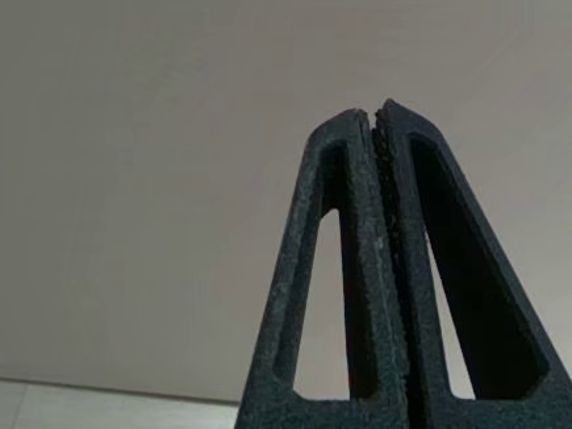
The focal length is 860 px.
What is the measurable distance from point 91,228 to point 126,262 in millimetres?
51

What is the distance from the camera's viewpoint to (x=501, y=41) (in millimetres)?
596

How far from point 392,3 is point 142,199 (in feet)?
0.952

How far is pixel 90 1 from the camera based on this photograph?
2.026 ft

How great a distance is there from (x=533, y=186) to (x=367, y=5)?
20.9cm

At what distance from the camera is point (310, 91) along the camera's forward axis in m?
0.646

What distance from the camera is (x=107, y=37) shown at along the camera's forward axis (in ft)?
2.092

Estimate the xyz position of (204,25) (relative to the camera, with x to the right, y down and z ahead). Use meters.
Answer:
(-0.060, -0.138, 0.619)

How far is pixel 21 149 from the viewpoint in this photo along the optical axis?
2.383 ft

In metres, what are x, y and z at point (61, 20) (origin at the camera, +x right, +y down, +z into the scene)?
(-0.167, -0.144, 0.632)

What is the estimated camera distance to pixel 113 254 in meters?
0.805

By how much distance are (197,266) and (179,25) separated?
25.8cm

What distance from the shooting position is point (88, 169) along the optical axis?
28.86 inches

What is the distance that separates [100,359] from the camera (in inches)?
36.49

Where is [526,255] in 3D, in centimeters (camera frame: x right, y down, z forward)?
(20.6, 3.6, 73.2)

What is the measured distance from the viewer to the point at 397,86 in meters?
0.633
